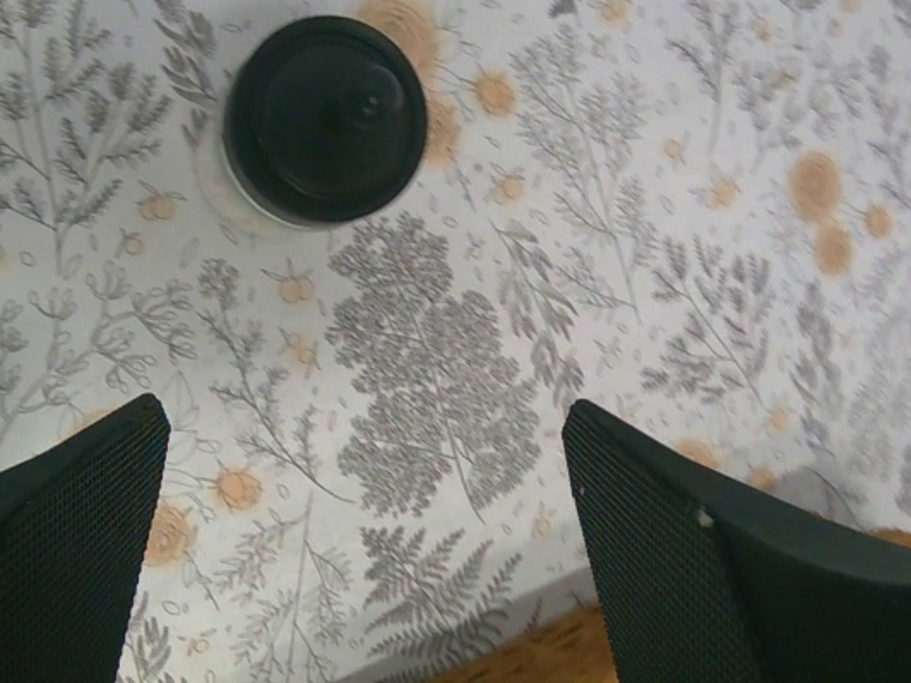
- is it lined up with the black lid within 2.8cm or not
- Yes
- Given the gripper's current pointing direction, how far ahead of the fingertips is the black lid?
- 10.9cm
